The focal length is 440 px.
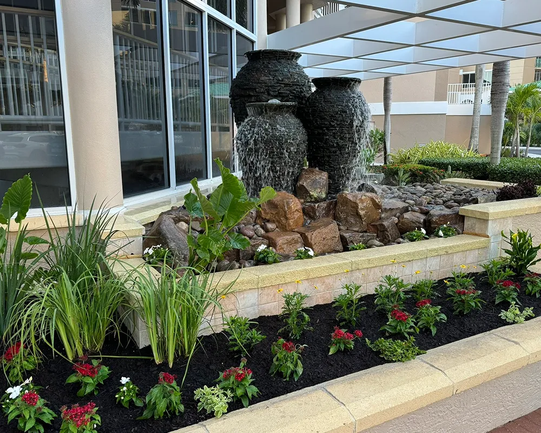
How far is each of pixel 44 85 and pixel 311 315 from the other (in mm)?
3990

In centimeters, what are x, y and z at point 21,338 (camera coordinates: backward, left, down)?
(-245, 140, 68)

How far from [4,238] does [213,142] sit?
5902 mm

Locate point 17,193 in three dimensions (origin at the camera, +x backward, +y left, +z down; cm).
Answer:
(-315, 183, -17)

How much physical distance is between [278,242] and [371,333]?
1.45 m

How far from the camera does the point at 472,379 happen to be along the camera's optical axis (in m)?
2.68

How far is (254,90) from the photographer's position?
18.8 ft

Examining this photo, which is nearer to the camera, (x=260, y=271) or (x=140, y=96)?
(x=260, y=271)

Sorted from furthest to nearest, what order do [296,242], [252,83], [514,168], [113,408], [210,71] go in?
[514,168]
[210,71]
[252,83]
[296,242]
[113,408]

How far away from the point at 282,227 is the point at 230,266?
43.0 inches

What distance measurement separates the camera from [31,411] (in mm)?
2166

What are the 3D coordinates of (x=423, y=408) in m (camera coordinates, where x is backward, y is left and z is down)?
(-2.53, -0.89, 1.11)

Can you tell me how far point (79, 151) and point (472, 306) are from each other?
4.33m

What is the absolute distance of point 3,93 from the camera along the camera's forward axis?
15.6 feet

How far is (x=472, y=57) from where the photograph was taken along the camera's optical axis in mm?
11289

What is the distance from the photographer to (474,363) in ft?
9.09

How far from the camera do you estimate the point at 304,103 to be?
228 inches

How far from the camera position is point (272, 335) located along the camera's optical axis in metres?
3.23

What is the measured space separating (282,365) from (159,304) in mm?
849

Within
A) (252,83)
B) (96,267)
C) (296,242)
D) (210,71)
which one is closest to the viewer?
(96,267)

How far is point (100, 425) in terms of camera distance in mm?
2225

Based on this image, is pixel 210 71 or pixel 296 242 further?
pixel 210 71

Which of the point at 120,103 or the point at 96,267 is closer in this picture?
the point at 96,267
